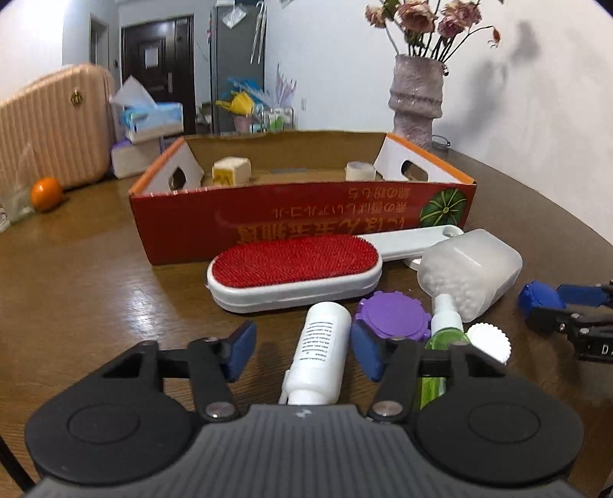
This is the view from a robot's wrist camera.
which of pixel <121, 397> and pixel <307, 203> does the camera see from farther away

pixel <307, 203>

Assess if pixel <461, 68> is at a larger distance from the camera than pixel <413, 267>.

yes

Camera distance of pixel <336, 423>? No need to be exact.

55 mm

Say the depth of pixel <426, 245>. No need to be exact.

233 mm

